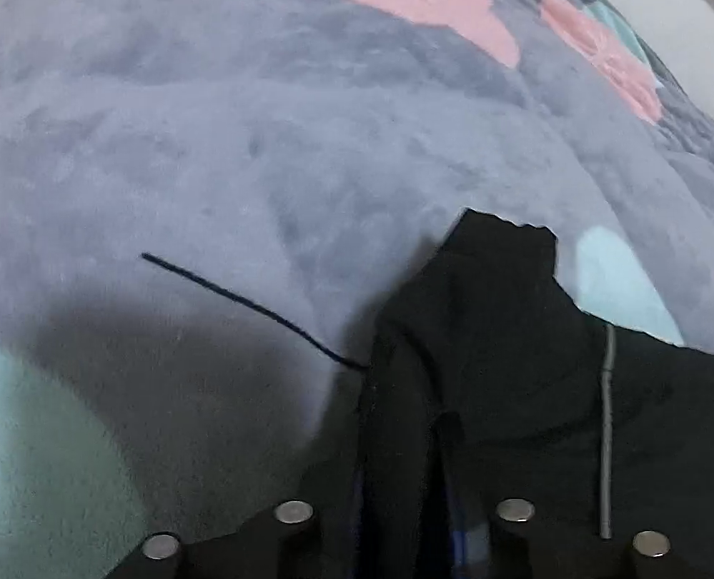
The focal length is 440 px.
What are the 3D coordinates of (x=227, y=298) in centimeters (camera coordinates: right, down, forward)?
(-3.8, 0.2, 12.5)

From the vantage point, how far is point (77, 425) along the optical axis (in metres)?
0.089

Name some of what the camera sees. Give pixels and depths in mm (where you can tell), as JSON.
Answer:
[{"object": "thin dark thread", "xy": [243, 302]}, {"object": "grey plush blanket", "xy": [186, 145], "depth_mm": 142}, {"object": "black garment", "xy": [686, 437], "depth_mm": 143}]

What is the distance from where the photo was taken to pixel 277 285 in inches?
5.30

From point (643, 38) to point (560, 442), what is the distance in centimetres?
72.3

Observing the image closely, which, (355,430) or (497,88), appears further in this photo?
(497,88)

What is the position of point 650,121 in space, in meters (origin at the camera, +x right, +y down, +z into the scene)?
(0.349, -0.213, 0.424)

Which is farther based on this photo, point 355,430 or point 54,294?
point 355,430

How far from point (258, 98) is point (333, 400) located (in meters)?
0.124

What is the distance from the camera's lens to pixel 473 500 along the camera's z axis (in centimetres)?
8.1

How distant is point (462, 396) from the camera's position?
13.2 cm

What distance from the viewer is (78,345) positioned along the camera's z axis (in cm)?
9.9

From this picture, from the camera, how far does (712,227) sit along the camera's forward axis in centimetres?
36.0

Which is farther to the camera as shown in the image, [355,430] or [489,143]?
[489,143]

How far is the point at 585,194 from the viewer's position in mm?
244

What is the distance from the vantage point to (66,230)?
0.361 feet

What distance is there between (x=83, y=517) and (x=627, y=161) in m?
0.411
